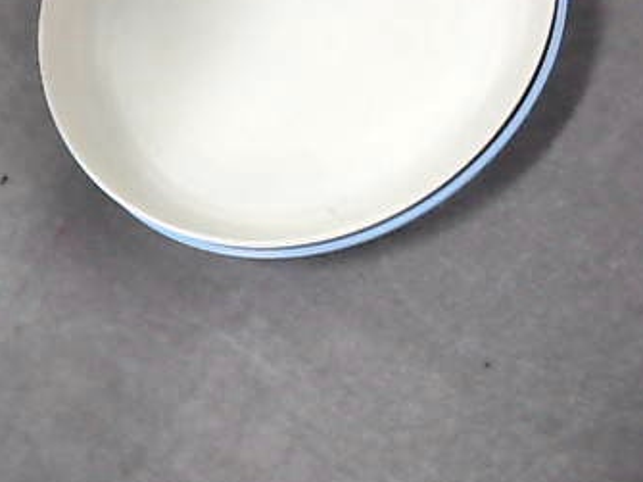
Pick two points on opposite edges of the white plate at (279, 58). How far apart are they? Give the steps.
Actual span ≈ 20.3 cm
Opposite edges: (41, 64), (538, 64)
Apparent span = 538 − 41 = 497 px
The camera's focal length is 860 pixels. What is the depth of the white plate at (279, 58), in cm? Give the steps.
Depth = focal length × actual span ÷ apparent span = 860 × 20.3 ÷ 497 = 35.1 cm
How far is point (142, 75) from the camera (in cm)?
38.2
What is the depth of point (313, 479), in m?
0.316
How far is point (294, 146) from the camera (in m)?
0.346
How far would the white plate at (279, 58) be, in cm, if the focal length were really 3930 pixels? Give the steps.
Depth = focal length × actual span ÷ apparent span = 3930 × 20.3 ÷ 497 = 160.5 cm
